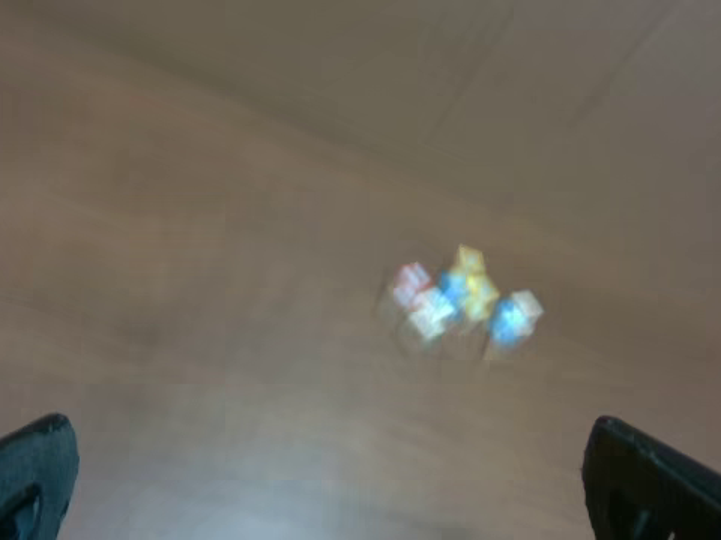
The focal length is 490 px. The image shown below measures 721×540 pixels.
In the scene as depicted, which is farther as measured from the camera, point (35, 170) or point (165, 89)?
point (165, 89)

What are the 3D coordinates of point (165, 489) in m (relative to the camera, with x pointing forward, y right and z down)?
(0.302, -0.125, 0.141)

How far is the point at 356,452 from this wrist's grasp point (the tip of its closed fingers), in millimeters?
304

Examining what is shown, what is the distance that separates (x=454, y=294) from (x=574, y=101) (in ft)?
0.914

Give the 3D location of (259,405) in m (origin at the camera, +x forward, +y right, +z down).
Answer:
(0.369, -0.078, 0.104)

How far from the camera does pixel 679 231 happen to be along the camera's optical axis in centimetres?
71.6

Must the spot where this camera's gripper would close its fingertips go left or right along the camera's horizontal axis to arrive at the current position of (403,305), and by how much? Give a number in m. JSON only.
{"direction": "right", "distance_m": 0.048}

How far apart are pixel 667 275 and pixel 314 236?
571 millimetres

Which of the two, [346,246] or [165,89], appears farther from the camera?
[165,89]

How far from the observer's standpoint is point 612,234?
0.722 m

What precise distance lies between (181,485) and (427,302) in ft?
0.906

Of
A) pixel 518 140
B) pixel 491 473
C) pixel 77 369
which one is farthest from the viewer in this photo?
pixel 518 140

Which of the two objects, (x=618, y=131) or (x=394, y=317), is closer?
(x=394, y=317)

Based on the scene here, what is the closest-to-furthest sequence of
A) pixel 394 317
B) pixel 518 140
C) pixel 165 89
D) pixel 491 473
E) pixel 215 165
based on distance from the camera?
1. pixel 491 473
2. pixel 394 317
3. pixel 215 165
4. pixel 165 89
5. pixel 518 140

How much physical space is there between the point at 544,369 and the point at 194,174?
1.425 ft

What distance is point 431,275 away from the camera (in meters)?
0.574

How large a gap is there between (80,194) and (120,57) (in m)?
0.224

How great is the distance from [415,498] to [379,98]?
436mm

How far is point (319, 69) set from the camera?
0.565 meters

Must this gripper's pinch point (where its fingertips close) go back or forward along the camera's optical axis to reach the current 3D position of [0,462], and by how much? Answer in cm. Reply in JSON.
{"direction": "back", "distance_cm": 2.5}

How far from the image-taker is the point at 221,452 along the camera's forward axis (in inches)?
13.11

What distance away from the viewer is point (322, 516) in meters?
0.334

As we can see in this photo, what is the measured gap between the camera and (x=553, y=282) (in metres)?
0.678

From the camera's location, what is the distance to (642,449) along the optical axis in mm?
82

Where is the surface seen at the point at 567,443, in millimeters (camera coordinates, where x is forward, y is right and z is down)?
(485, 199, 168)

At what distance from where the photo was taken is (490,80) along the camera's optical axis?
0.569m

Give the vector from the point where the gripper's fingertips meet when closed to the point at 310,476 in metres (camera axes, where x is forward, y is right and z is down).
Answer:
(0.255, -0.028, 0.115)
